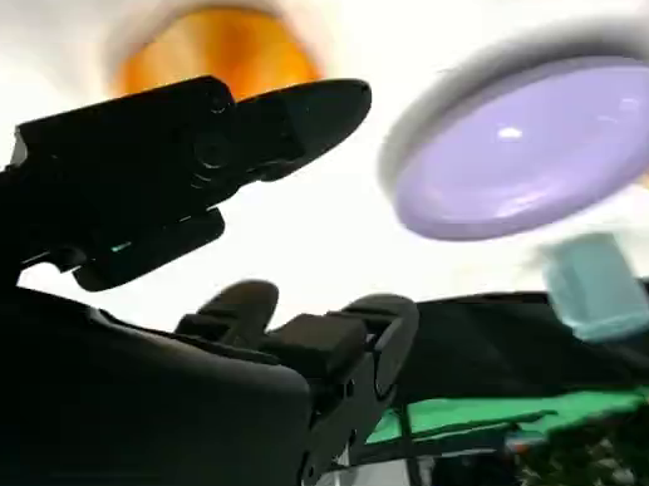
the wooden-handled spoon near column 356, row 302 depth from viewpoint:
wooden-handled spoon not found
plate (x, y):
column 534, row 151
